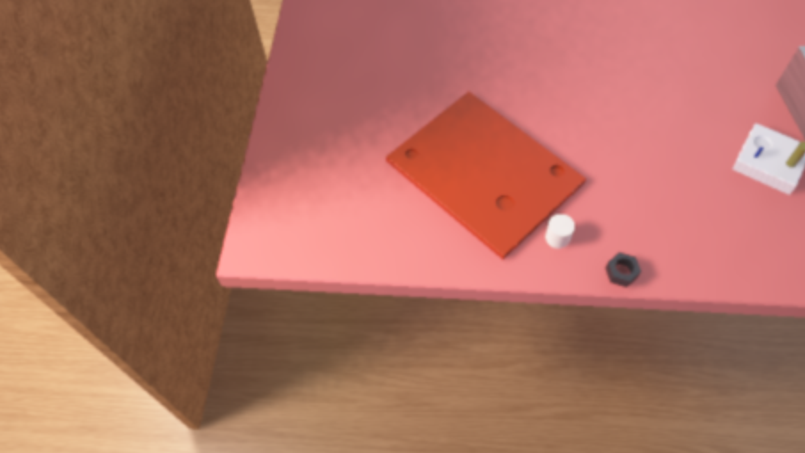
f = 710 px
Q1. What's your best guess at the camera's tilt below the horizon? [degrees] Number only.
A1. 60

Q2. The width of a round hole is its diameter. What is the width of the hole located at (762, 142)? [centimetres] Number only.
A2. 2.2

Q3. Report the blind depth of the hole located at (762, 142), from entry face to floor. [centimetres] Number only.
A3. 0.4

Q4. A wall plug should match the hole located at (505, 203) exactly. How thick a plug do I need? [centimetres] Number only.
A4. 2.2

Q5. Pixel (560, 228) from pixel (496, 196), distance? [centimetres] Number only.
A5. 8.8

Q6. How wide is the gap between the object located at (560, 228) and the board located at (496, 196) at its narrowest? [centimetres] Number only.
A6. 1.1

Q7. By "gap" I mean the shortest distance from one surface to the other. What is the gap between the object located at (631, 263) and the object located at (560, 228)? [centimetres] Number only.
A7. 4.9

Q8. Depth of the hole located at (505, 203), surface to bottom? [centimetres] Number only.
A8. 0.5

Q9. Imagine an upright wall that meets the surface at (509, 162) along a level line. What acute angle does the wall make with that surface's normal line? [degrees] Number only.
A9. 0

